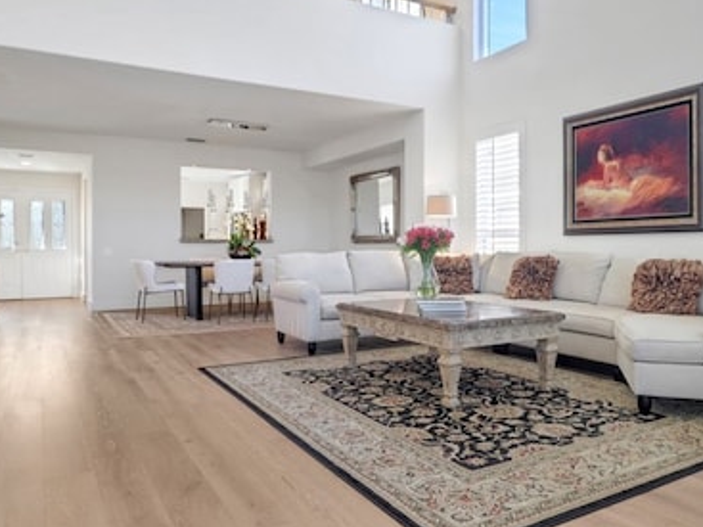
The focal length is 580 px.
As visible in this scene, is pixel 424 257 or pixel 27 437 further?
pixel 424 257

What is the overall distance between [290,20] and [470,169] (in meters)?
2.55

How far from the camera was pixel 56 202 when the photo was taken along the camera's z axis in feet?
37.4

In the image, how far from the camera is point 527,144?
5937mm

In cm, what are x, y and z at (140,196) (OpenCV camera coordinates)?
(-310, -100, 897)

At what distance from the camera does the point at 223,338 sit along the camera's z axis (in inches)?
238

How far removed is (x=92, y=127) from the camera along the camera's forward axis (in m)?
8.18

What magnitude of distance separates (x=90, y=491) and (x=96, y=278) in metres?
6.94

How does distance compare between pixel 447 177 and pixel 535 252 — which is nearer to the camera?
pixel 535 252

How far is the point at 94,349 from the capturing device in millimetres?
5464

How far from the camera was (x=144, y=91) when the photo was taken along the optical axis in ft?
20.3

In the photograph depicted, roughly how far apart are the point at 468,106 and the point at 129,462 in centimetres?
555

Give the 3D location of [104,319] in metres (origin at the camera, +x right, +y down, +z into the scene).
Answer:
(-3.16, 0.72, 7.80)

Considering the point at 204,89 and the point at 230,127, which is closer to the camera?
the point at 204,89

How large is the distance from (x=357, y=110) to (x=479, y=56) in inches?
61.6

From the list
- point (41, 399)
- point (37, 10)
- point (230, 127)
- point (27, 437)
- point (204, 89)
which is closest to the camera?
point (27, 437)

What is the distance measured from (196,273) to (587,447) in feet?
20.1

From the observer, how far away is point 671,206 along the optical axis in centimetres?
450

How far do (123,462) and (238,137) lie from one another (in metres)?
6.74

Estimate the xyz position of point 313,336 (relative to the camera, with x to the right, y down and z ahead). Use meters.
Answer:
(-0.31, 0.62, 4.97)

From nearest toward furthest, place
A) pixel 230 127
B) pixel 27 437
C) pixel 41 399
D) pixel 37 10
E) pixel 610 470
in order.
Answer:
pixel 610 470, pixel 27 437, pixel 41 399, pixel 37 10, pixel 230 127

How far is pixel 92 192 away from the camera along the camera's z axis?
8.61 m

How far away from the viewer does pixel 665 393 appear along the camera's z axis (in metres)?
2.97
